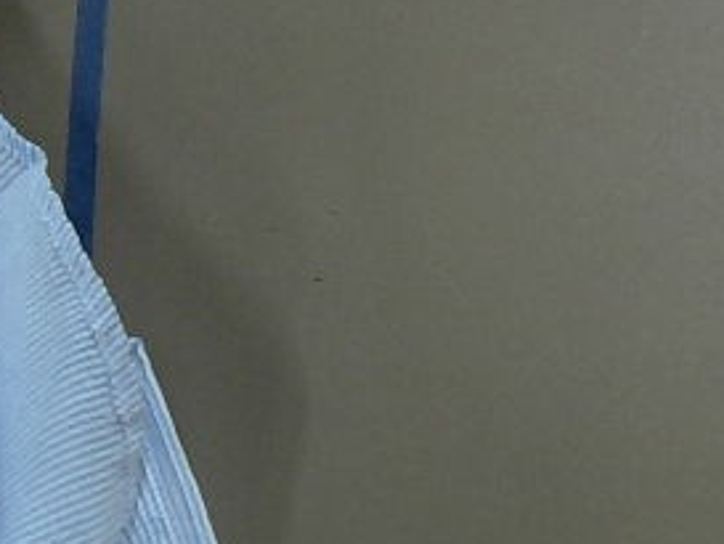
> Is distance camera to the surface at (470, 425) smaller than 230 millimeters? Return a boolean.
False
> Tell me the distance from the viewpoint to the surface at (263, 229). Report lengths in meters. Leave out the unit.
0.374
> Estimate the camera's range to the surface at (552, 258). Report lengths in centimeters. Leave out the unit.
34.7
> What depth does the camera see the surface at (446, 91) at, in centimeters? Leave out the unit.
37.5
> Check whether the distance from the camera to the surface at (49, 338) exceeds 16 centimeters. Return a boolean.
True
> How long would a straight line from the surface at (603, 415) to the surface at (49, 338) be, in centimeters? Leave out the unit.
16.1
